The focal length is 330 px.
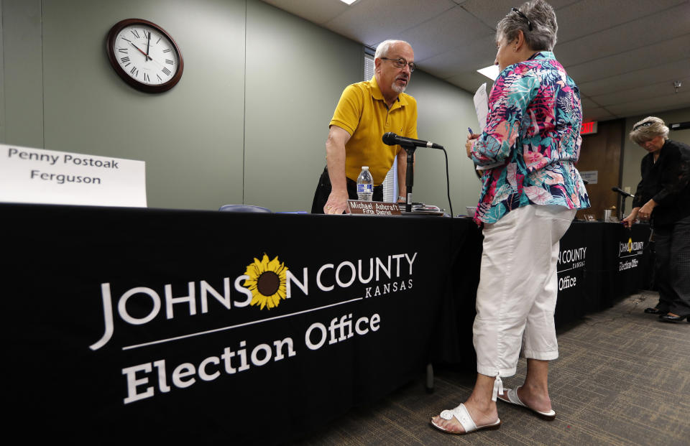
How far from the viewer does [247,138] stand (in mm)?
2766

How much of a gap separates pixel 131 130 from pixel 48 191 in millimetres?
2001

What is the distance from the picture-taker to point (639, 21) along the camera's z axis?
2.88 metres

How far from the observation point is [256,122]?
111 inches

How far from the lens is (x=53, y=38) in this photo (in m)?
1.95

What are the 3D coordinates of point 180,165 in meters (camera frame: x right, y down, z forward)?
(-1.22, -0.43, 2.44)

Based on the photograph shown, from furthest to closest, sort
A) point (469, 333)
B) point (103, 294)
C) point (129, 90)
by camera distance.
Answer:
point (129, 90) → point (469, 333) → point (103, 294)

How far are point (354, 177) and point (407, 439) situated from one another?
1.12 metres

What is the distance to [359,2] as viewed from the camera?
275cm

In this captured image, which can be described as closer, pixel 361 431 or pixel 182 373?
pixel 182 373

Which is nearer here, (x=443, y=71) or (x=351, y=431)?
(x=351, y=431)

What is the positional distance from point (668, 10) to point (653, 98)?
8.53ft

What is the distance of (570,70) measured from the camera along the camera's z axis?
12.6ft

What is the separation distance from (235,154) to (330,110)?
3.69 feet

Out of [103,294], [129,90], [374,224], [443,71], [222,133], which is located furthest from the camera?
[443,71]

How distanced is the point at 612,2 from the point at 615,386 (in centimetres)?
290

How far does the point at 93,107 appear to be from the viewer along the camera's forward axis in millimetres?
2102

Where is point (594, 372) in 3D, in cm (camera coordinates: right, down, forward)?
(117, 70, 154)

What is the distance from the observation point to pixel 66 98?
2012 millimetres

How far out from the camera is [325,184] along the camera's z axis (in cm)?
172

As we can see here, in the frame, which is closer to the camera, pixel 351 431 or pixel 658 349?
pixel 351 431

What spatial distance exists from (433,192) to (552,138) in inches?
132

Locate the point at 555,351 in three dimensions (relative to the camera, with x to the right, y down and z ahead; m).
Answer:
(0.76, 0.47, 1.20)
